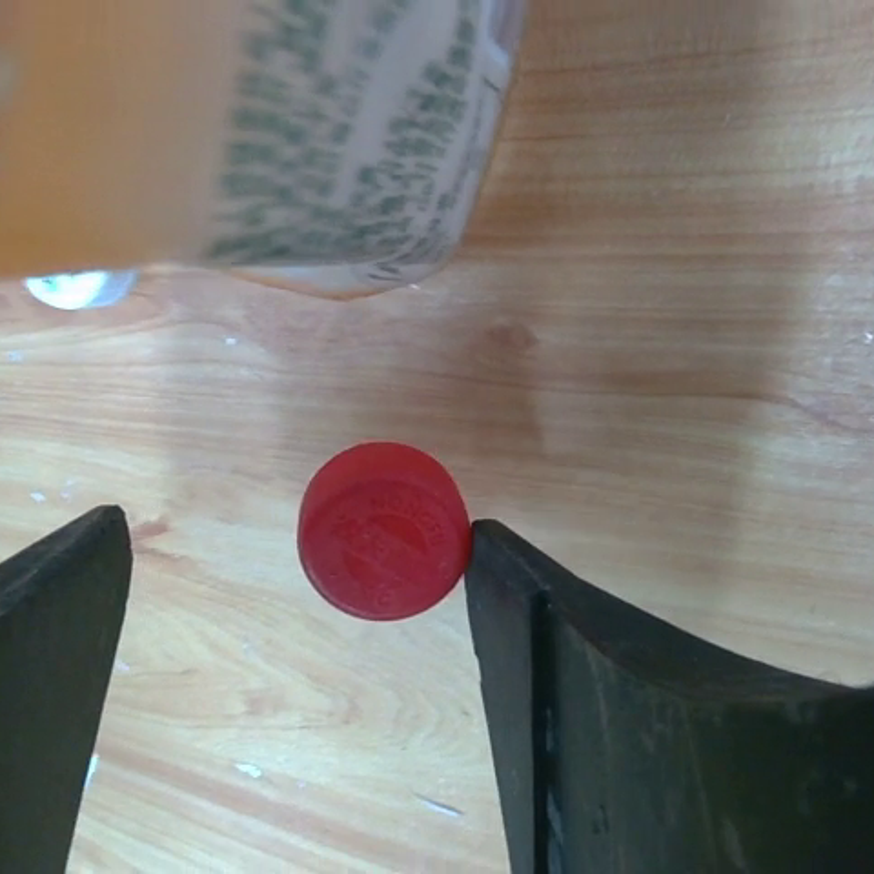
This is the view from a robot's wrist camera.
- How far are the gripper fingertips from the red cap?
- 0.024 metres
